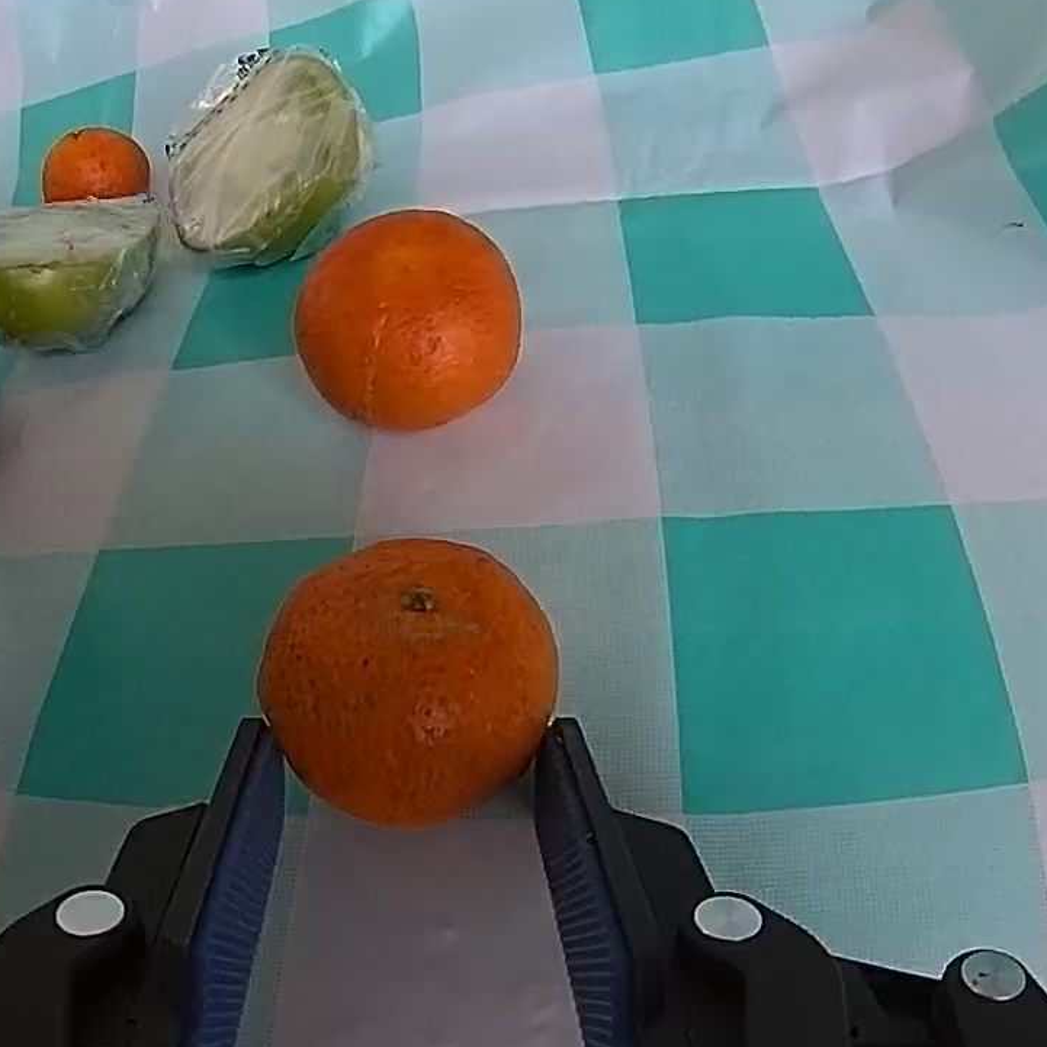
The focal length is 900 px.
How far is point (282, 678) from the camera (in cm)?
11.8
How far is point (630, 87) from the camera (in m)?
0.25
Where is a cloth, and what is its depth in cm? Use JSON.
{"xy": [1009, 150], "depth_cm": 17.3}
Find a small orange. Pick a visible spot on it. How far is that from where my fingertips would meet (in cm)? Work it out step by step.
Where the fingertips would meet: at (414, 775), depth: about 12.9 cm
Small orange: at (413, 308), depth: about 16.1 cm
Ahead = object depth - fingertip depth = 16.1 - 12.9 = 3.2 cm
Right of the fingertips: about 0.0 cm
Down from the fingertips: about -7.7 cm
Total distance = sqrt(ahead^2 + right^2 + down^2) = sqrt(3.2^2 + 0.0^2 + (-7.7)^2) = 8.3 cm
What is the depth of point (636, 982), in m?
0.07
